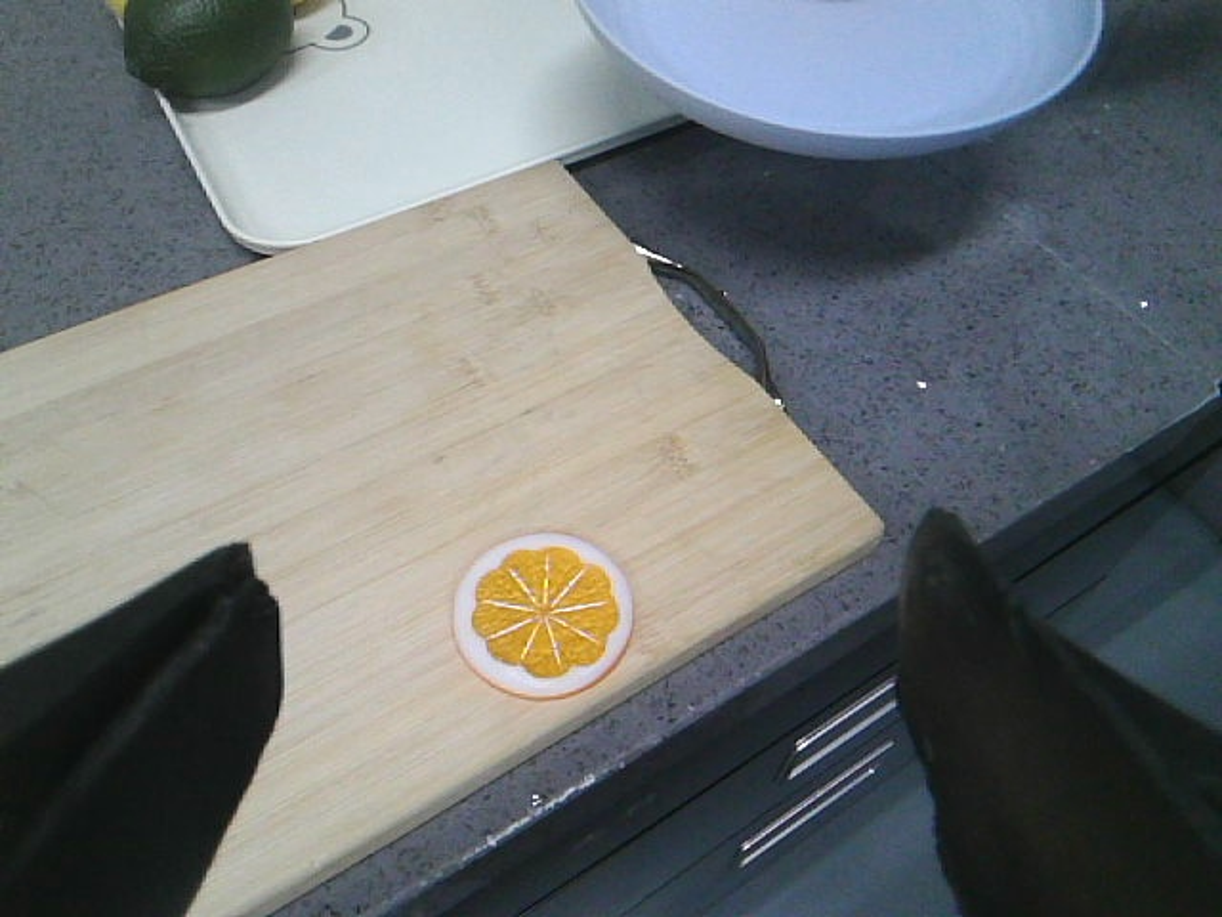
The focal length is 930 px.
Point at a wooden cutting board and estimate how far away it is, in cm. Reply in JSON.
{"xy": [455, 377], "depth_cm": 36.7}
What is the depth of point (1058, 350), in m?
0.399
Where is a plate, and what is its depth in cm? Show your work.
Location: (812, 77)
Opposite edges: (644, 79), (1074, 79)
Span in the image = 1074 − 644 = 430 px
True span ≈ 16.8 cm
Depth = focal length × true span / span in the image = 930 × 16.8 / 430 = 36.3 cm
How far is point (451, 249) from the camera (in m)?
0.410
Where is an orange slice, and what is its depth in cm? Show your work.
Location: (545, 600)
Opposite edges: (455, 616), (631, 616)
Span in the image = 631 − 455 = 176 px
True span ≈ 5.7 cm
Depth = focal length × true span / span in the image = 930 × 5.7 / 176 = 30.1 cm
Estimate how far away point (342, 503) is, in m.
0.330
